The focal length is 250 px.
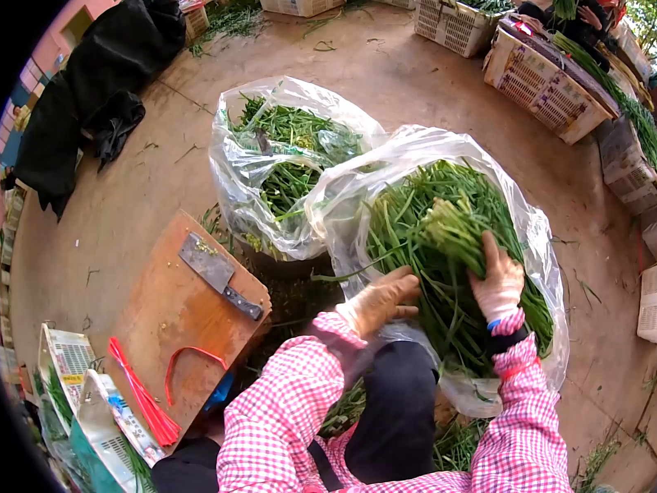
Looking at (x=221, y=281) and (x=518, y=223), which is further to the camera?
(x=221, y=281)

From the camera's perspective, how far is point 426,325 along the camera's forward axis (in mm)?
455

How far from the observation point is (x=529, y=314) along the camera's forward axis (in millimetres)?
360

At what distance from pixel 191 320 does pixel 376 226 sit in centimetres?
45.6

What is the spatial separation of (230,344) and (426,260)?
43.4cm

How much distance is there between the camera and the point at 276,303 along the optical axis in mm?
768

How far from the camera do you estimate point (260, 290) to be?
48.8 centimetres

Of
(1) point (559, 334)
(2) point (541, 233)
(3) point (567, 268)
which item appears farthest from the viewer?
(3) point (567, 268)

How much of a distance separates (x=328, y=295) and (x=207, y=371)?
1.393ft

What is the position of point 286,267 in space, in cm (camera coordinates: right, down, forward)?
(-12.7, 6.2, 76.3)

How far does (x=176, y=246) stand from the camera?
1.762 ft

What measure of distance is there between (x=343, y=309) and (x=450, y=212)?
0.235 metres

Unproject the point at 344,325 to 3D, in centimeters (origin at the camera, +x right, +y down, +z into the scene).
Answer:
(2.0, 10.8, 33.3)

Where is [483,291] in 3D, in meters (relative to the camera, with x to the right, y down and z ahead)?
(0.255, 0.076, 0.358)

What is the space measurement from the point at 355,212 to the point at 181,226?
16.65 inches

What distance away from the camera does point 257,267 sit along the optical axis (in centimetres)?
79.6

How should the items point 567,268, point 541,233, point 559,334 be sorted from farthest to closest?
point 567,268
point 541,233
point 559,334

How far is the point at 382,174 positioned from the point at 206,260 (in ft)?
1.339

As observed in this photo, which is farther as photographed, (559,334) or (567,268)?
(567,268)

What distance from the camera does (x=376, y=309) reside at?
346 mm

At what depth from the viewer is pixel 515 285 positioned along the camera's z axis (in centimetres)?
33.4

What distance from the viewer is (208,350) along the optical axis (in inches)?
18.63
